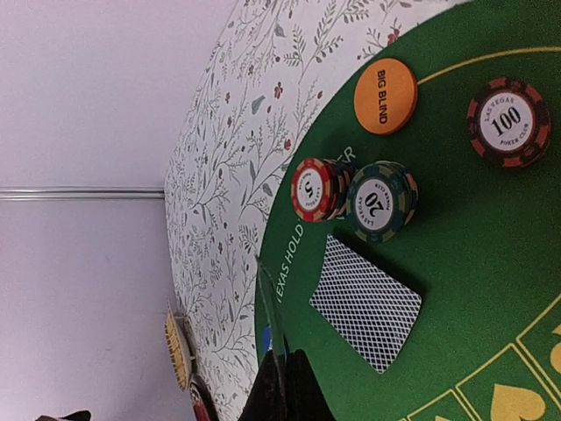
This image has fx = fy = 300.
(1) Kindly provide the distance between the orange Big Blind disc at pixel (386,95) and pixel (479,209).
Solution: Somewhere around 8.6 cm.
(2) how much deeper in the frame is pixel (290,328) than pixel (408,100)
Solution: By about 11.0 cm.
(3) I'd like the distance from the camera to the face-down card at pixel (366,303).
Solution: The depth is 18.3 cm.
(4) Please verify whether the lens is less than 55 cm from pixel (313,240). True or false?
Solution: True
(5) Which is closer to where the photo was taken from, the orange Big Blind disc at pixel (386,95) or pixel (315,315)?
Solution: The orange Big Blind disc at pixel (386,95) sits closer.
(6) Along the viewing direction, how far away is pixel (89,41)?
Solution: Depth: 36.4 cm.
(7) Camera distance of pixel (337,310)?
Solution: Estimated at 20.1 cm.
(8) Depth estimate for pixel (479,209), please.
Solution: Roughly 12.0 cm from the viewpoint.
